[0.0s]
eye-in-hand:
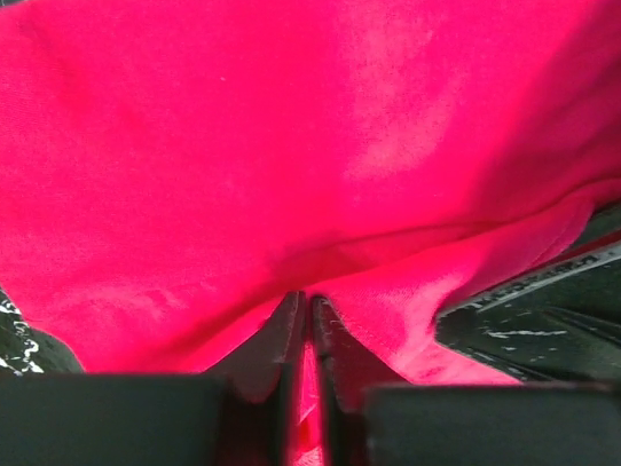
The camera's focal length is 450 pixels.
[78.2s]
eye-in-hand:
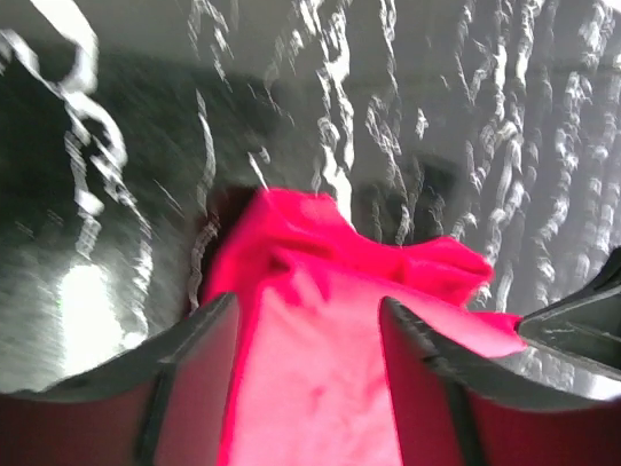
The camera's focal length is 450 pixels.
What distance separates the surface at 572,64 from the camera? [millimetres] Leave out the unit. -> 426
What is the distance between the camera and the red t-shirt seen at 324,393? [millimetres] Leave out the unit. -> 254
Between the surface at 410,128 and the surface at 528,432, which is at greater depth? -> surface at 410,128
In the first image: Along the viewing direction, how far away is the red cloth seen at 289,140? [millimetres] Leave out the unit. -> 142
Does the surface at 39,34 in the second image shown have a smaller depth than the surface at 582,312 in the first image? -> Nope.
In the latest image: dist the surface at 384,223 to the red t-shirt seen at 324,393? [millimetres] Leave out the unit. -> 117
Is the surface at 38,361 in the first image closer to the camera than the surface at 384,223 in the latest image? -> Yep.
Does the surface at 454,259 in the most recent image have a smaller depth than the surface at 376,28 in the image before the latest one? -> Nope.
